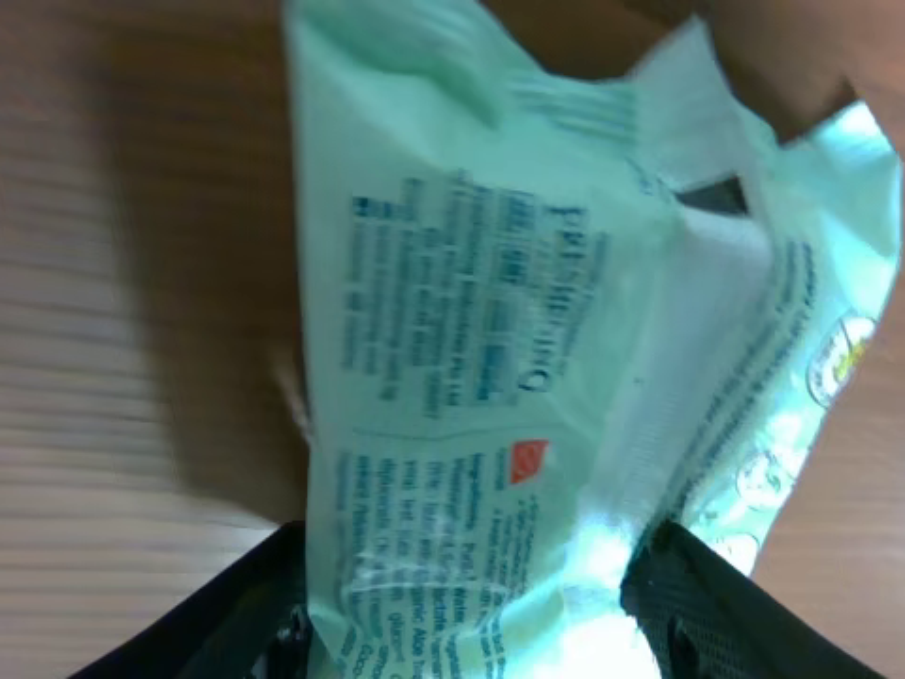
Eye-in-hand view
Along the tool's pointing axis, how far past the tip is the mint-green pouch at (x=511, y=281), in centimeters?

0.6 centimetres

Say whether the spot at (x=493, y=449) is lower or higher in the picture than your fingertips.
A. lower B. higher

B.

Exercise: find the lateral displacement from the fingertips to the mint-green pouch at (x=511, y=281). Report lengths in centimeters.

Right by 0.5 centimetres

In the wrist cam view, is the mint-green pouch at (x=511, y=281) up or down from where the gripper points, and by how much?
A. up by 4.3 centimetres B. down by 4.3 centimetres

A.

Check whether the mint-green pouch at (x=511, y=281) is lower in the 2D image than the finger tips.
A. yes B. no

B.

